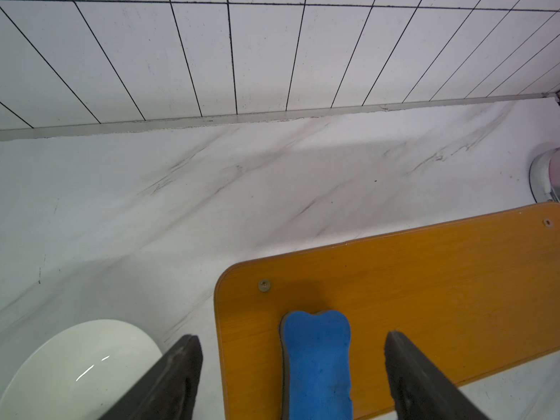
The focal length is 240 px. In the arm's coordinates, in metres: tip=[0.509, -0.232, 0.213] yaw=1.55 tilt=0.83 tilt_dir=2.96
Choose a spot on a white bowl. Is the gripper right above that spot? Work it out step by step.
White bowl: pixel (91, 362)
Where the gripper would land: (270, 328)
Error right in the picture ~ -0.157 m
Error up in the picture ~ -0.038 m
Picture right, in the arm's axes = (cos(yaw), sin(yaw)) = (cos(1.55), sin(1.55)) = (0.021, 1.000)
Picture up, in the arm's axes = (-sin(yaw), cos(yaw)) = (-1.000, 0.021)
Move = error right * picture right + error up * picture up = -0.157 * (0.021, 1.000) + (-0.038) * (-1.000, 0.021) = (0.035, -0.158) m
Goal = tip + move = (0.509, -0.232) + (0.035, -0.158) = (0.544, -0.390) m
Length of the move = sqrt(0.035**2 + (-0.158)**2) = 0.162 m
Lined up (within 0.02 m)? 0.162 >= 0.02, so no
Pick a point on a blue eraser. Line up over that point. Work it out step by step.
Blue eraser: pixel (315, 335)
Where the gripper would land: (270, 328)
Error right in the picture ~ 0.022 m
Error up in the picture ~ -0.002 m
Picture right, in the arm's axes = (cos(yaw), sin(yaw)) = (cos(1.55), sin(1.55)) = (0.021, 1.000)
Picture up, in the arm's axes = (-sin(yaw), cos(yaw)) = (-1.000, 0.021)
Move = error right * picture right + error up * picture up = 0.022 * (0.021, 1.000) + (-0.002) * (-1.000, 0.021) = (0.002, 0.022) m
Goal = tip + move = (0.509, -0.232) + (0.002, 0.022) = (0.511, -0.210) m
Length of the move = sqrt(0.002**2 + 0.022**2) = 0.022 m
Lined up before moving (within 0.02 m)? 0.022 >= 0.02, so no
